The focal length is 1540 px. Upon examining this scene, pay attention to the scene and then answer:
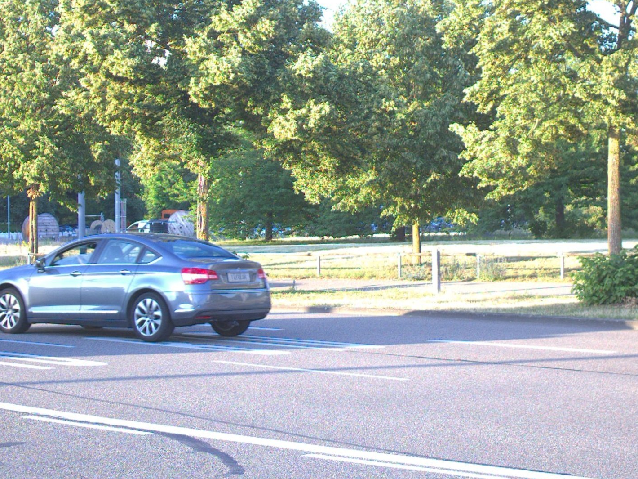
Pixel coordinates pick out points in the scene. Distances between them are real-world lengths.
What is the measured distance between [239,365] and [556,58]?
37.0 ft

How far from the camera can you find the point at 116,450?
413 inches

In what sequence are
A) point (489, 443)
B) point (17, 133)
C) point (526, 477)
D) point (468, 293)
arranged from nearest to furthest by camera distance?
point (526, 477)
point (489, 443)
point (468, 293)
point (17, 133)

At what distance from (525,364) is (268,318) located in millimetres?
4155

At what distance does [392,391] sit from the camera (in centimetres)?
1440

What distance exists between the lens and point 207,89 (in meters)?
31.3

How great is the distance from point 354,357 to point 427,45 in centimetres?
2105

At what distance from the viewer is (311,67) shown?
104ft

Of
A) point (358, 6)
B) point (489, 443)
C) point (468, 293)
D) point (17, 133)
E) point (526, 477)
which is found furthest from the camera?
point (17, 133)

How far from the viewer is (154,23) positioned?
32.0 metres

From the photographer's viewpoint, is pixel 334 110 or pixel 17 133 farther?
pixel 17 133

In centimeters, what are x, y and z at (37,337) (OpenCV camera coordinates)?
(-391, 135, 2138)

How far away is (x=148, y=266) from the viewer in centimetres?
2078

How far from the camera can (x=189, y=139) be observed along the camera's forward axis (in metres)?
35.5

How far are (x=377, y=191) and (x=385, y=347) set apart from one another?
20.1 m

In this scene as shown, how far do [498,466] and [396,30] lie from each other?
1165 inches

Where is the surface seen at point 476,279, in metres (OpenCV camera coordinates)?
(3.78, 0.95, 37.00)

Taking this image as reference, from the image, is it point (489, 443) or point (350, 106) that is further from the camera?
point (350, 106)

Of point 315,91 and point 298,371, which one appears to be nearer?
point 298,371

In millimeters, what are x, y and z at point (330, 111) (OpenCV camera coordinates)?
(250, -2639, 31985)

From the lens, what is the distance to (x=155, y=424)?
12.0 meters

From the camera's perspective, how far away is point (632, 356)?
18683 millimetres

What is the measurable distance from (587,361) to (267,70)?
15.6 metres
